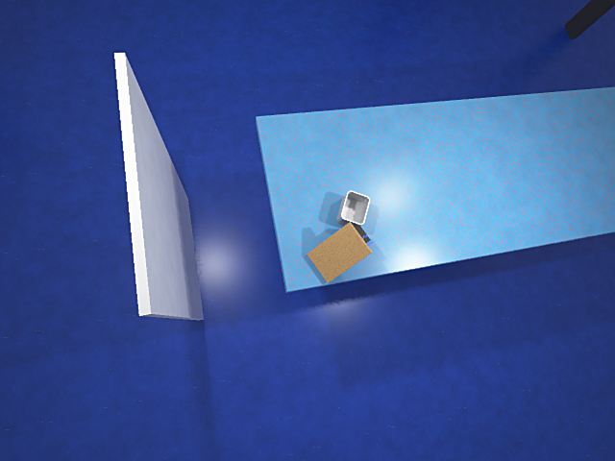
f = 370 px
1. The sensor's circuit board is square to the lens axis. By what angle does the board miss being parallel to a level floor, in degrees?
17°
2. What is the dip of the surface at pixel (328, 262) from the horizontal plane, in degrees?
36°
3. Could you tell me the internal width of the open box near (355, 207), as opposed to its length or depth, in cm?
6.3 cm
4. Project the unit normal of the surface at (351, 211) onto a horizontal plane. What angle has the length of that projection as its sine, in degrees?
0°
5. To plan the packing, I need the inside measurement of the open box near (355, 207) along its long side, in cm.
8.2 cm
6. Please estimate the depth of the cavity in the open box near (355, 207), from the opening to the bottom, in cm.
5.1 cm
